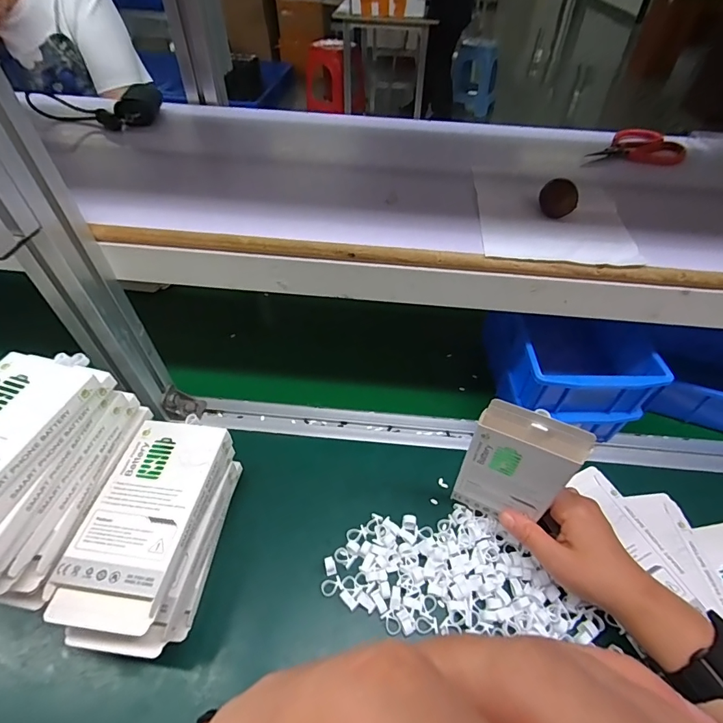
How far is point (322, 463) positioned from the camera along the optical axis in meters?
0.451

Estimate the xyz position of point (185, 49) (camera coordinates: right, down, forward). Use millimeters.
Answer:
(-210, -375, 511)

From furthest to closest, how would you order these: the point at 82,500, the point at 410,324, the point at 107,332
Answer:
the point at 410,324, the point at 107,332, the point at 82,500

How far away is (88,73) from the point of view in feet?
2.985

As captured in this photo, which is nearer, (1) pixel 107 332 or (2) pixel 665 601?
(2) pixel 665 601

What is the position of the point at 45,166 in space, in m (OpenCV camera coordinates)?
(-0.223, -0.138, 0.307)

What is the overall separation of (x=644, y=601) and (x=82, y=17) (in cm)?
129.0

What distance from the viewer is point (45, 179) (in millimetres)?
308

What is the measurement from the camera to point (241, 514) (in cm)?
41.8

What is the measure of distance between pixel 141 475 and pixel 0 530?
0.091 metres

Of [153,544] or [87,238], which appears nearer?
[153,544]

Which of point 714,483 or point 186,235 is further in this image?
point 714,483

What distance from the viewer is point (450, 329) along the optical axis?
61.3 centimetres

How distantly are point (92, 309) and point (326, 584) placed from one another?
1.026 ft

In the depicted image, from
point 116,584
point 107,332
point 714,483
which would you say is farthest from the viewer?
point 714,483

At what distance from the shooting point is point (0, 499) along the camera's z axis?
0.875ft

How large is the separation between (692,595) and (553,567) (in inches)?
5.63

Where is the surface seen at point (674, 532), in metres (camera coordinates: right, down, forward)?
(0.307, 0.168, 0.398)

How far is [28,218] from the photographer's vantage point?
29.8 centimetres

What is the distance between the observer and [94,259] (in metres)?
0.362

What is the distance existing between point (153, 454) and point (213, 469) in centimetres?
5.2

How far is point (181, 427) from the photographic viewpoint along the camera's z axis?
37.8cm

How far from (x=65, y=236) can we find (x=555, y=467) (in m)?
0.408
